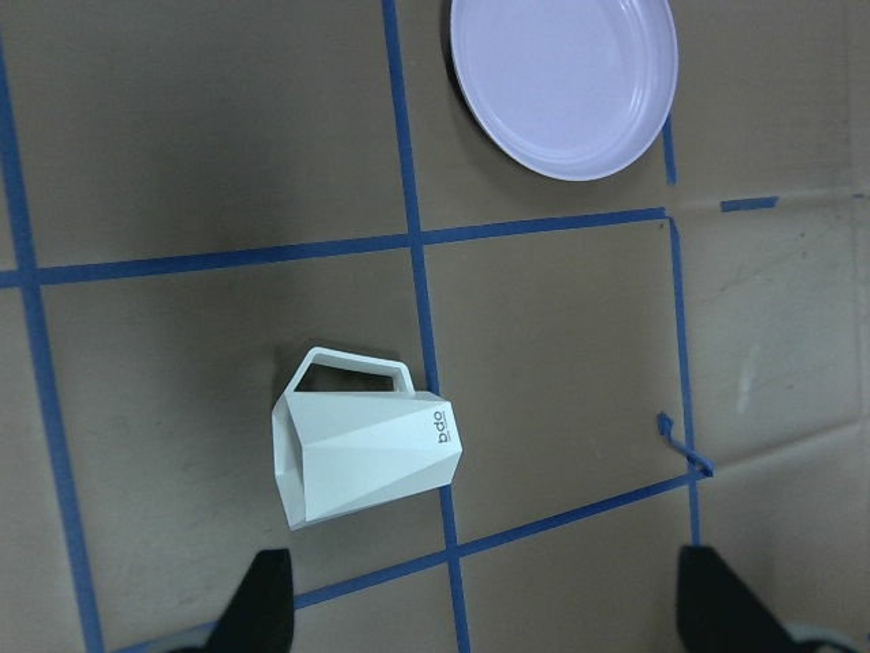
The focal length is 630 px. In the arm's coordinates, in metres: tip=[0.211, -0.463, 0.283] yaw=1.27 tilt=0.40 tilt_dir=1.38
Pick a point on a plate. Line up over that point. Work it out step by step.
Plate: at (568, 80)
Going straight down, the gripper lands at: (308, 402)
Gap right in the picture ~ 0.215 m
Gap up in the picture ~ 0.228 m
Picture right, in the arm's axes = (cos(yaw), sin(yaw)) = (cos(1.27), sin(1.27)) = (0.296, 0.955)
Picture up, in the arm's axes = (-sin(yaw), cos(yaw)) = (-0.955, 0.296)
Move = gap right * picture right + gap up * picture up = 0.215 * (0.296, 0.955) + 0.228 * (-0.955, 0.296) = (-0.154, 0.273) m
New position = tip + move = (0.211, -0.463) + (-0.154, 0.273) = (0.057, -0.190) m
Length of the move = sqrt((-0.154)**2 + 0.273**2) = 0.313 m
Lined up already (within 0.02 m)? 0.313 >= 0.02, so no
